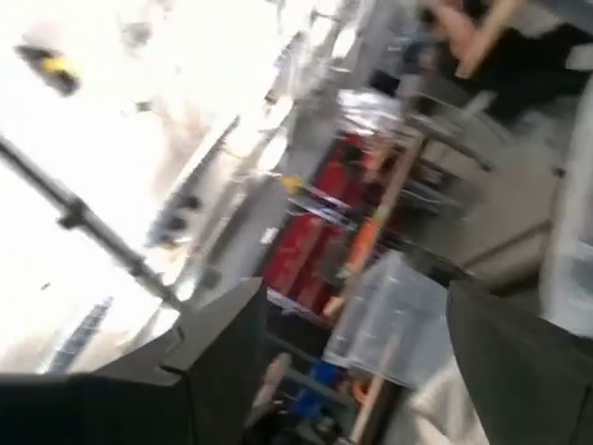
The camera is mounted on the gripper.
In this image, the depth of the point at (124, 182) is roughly 3.83 meters.
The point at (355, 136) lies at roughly 4.67 meters from the camera.
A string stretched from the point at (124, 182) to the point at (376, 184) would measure 2.57 meters.
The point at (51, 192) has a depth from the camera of 3.02 meters.
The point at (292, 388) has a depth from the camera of 2.88 meters.
